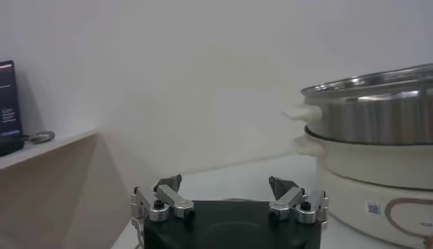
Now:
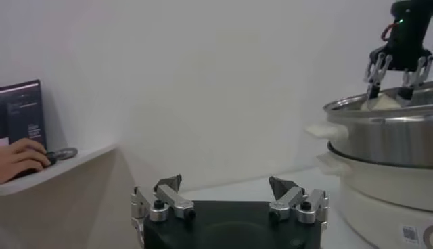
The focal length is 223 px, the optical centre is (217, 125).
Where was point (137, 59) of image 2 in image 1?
[118, 41]
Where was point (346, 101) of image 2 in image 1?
[324, 87]
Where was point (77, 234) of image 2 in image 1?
[57, 221]
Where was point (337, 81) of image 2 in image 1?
[320, 69]
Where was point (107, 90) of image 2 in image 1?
[86, 73]
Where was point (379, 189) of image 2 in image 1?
[348, 168]
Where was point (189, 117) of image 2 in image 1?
[171, 102]
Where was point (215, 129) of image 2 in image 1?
[198, 115]
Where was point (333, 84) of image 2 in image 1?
[316, 72]
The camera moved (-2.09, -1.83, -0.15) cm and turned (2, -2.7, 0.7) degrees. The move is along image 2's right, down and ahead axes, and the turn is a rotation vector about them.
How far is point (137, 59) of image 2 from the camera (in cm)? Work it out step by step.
Match in image 1: (118, 41)
Lens distortion: small
Corrected for the turn = (118, 41) rotated by (-2, 2.7, -0.7) degrees = (131, 52)
Disparity in y = 52 − 59 = -7 px, too small to triangulate
Estimated depth ≈ 67.9 cm
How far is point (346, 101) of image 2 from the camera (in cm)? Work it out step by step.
Match in image 1: (324, 87)
Lens distortion: small
Corrected for the turn = (324, 87) rotated by (-2, 2.7, -0.7) degrees = (336, 93)
Disparity in x = 336 − 346 = -10 px
Pixels from centre = 336 − 217 = 119 px
Depth = (focal length × move right − pixels from centre × move ahead) / disparity = (223 × (-2.09) − 119 × (-0.15)) / (-10) = (-466.07 − (-17.85)) / (-10) = -448.22 / (-10) = 44.8 cm
